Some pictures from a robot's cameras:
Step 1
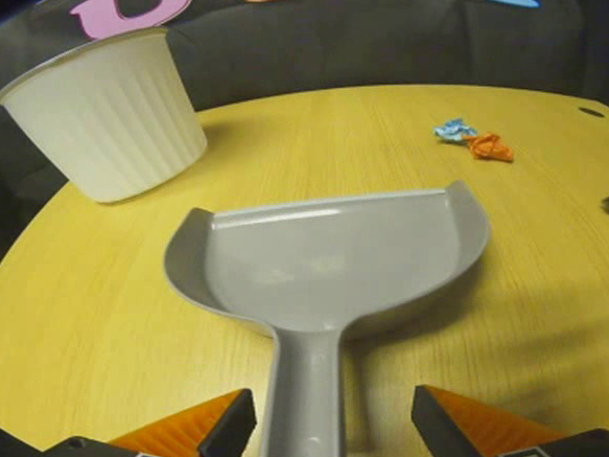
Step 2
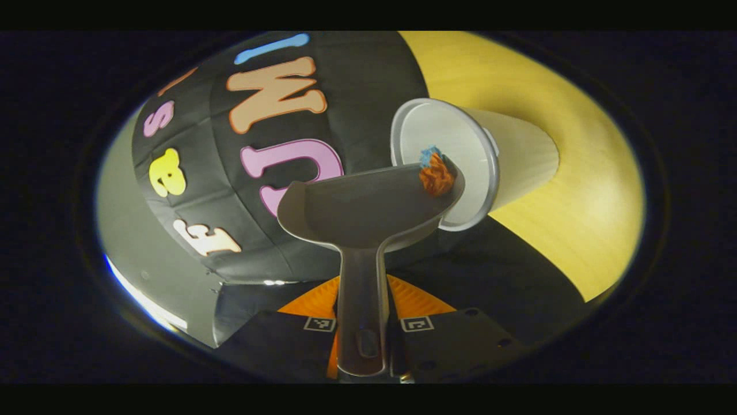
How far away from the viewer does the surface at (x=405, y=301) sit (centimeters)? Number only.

9.1

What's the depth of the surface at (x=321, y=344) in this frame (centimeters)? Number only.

4.9

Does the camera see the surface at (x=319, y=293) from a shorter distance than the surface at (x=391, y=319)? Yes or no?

no

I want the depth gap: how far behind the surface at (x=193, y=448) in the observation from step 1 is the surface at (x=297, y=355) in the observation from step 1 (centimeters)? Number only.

7.1

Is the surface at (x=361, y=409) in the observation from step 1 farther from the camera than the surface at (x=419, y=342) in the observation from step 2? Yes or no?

yes

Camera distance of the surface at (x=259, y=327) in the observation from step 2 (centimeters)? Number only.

5.2

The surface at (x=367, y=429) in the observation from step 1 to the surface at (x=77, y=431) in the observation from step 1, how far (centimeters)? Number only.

19.7

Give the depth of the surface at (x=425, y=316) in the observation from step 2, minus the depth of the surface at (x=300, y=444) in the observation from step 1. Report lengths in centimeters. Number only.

-4.4

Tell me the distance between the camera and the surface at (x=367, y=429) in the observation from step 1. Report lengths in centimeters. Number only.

13.4

